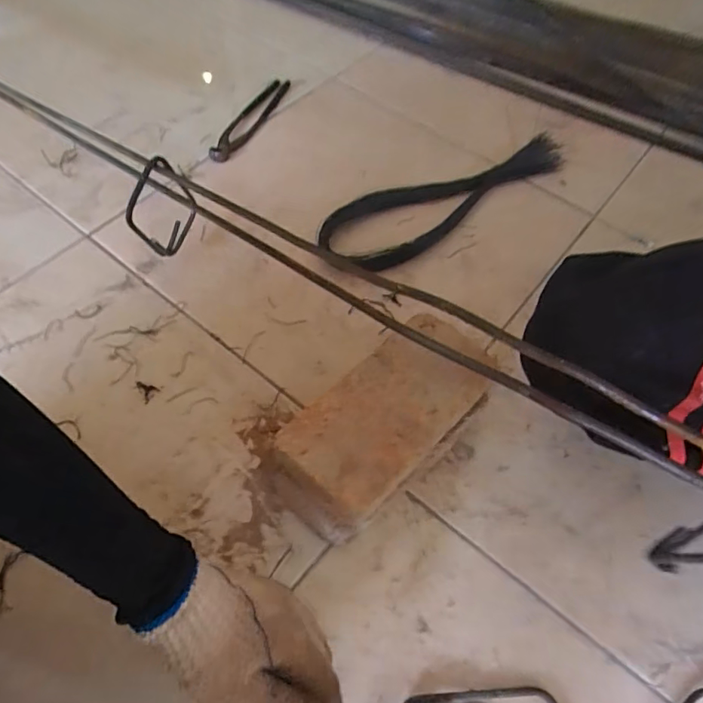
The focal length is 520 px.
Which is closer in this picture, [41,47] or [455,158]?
[455,158]

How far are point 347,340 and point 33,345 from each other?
35.9 cm

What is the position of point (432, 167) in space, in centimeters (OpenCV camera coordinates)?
(12.7, -28.9, 81.0)

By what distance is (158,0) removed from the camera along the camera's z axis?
1.005 metres

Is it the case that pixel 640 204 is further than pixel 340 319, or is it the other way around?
pixel 640 204

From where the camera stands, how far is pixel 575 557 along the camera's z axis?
50.6 cm

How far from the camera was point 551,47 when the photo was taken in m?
0.945

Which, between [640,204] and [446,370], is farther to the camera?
[640,204]

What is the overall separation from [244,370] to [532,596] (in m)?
0.376

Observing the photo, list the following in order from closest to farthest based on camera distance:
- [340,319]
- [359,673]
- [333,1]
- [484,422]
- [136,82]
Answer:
[359,673] < [484,422] < [340,319] < [136,82] < [333,1]

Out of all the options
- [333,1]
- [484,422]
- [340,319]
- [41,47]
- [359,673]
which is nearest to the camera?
[359,673]

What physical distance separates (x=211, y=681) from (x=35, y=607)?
0.240 meters

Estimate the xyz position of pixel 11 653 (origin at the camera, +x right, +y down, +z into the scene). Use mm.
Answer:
(-291, 258, 441)

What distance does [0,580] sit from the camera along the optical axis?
47.1 cm

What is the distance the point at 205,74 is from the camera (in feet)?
3.376

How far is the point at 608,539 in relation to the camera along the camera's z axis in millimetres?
517

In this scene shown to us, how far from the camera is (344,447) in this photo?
442mm

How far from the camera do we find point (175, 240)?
0.628 metres

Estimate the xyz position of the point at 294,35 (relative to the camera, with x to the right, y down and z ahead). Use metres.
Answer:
(-0.102, -0.565, 0.923)

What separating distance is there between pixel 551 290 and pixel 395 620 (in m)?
0.337

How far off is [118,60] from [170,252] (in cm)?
40.3

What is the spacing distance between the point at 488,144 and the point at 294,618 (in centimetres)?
81.5

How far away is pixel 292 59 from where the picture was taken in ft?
3.133
